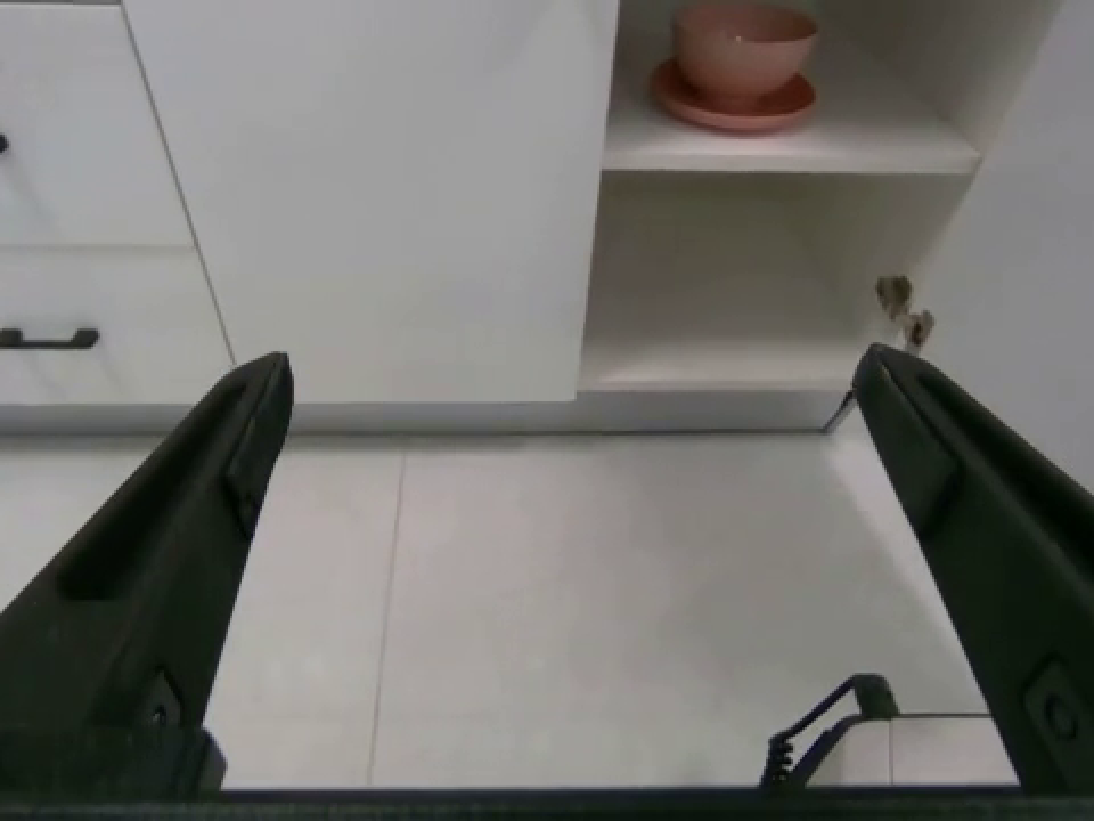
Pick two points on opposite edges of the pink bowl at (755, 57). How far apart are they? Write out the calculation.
Physical size ≈ 12.9 cm
Edges: (675, 57), (807, 57)
Apparent size = 807 − 675 = 132 px
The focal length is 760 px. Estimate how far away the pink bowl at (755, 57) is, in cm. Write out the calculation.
Distance = focal length × physical size ÷ apparent size = 760 × 12.9 ÷ 132 = 74.3 cm
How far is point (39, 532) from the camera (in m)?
0.871
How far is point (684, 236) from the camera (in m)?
1.099
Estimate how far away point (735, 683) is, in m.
0.781
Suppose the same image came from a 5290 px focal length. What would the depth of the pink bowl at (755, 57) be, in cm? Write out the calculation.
Distance = focal length × physical size ÷ apparent size = 5290 × 12.9 ÷ 132 = 517.0 cm
